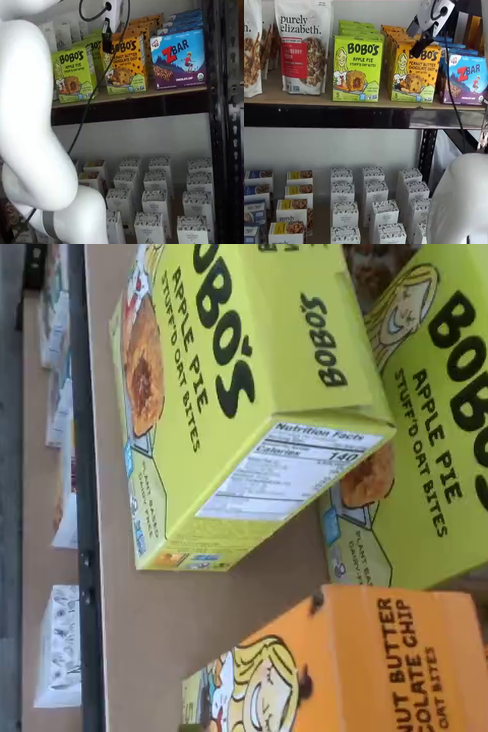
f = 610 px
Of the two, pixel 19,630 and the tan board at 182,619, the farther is pixel 19,630.
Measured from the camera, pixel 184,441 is ten inches away.
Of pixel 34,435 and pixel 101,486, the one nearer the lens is pixel 101,486.
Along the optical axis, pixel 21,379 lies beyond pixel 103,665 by thirty-four inches.
